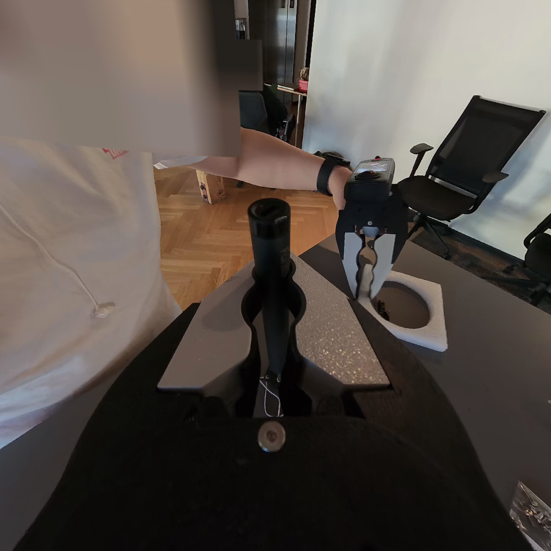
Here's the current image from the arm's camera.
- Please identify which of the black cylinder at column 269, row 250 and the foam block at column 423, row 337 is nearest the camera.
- the black cylinder
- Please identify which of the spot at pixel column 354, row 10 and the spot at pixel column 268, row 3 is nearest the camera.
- the spot at pixel column 354, row 10
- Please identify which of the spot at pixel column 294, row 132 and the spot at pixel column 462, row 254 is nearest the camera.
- the spot at pixel column 462, row 254
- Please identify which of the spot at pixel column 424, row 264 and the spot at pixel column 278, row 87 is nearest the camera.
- the spot at pixel column 424, row 264
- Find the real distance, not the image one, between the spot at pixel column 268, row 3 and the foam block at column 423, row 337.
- approx. 19 ft
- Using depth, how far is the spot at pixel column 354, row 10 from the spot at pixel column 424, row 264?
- approx. 9 ft
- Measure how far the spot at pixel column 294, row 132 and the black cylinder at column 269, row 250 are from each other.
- approx. 13 ft
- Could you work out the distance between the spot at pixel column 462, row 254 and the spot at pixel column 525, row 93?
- approx. 4 ft
